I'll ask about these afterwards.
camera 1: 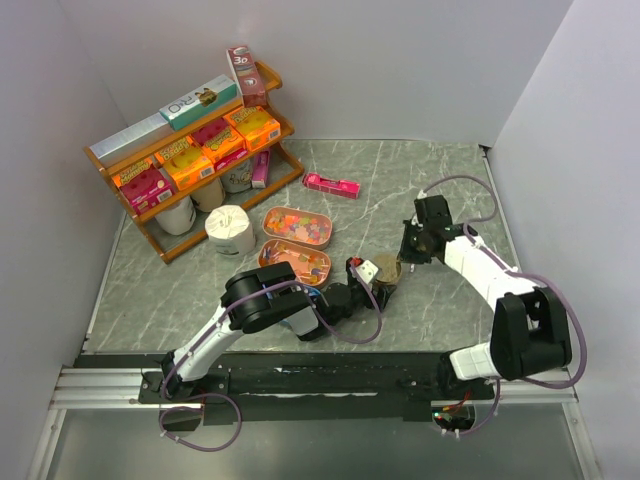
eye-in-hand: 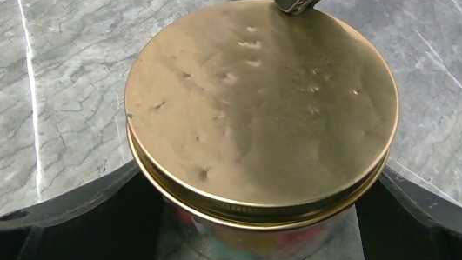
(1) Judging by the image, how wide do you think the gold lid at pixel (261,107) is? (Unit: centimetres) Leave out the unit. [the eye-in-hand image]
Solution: 7.8
